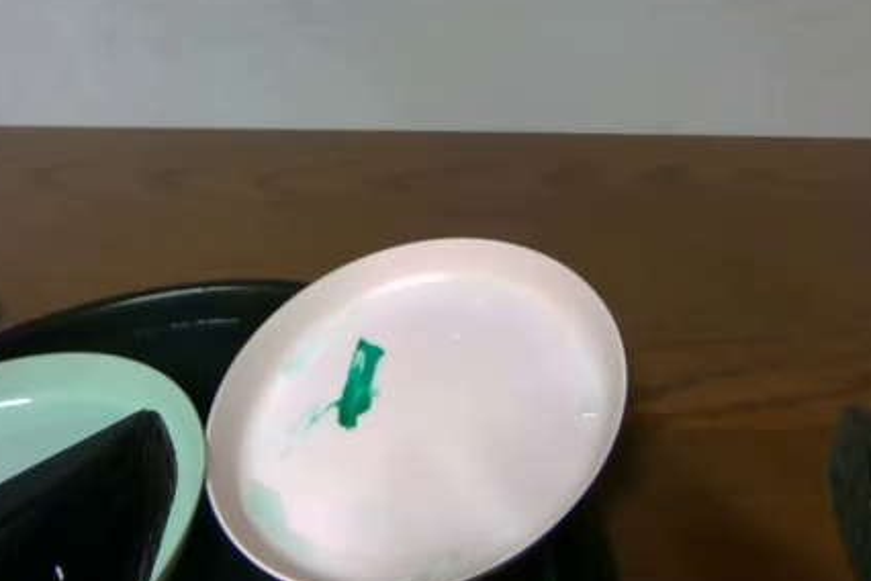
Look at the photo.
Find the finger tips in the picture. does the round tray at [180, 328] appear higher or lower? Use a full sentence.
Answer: The round tray at [180, 328] is higher in the picture.
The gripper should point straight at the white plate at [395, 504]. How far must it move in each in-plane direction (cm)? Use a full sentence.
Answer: In the wrist camera view, aligning the jaws with the white plate at [395, 504] takes a move of 3.6cm left and 13.7cm down.
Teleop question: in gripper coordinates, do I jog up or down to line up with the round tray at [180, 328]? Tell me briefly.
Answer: Shift down.
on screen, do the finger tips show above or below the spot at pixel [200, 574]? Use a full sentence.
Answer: The finger tips appear above the spot at pixel [200, 574] in the frame.
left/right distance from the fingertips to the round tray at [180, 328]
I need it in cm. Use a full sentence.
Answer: To be in line with the round tray, the fingertips should slide 17.0cm left.
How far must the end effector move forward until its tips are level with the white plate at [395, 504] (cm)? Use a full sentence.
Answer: Only counting the approach direction, the white plate at [395, 504] is forward of the fingertip plane by 11.8cm.
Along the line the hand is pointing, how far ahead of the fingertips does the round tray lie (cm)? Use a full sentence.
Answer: Projected onto the approach axis, the distance from the fingertips to the round tray comes to 23.4cm.
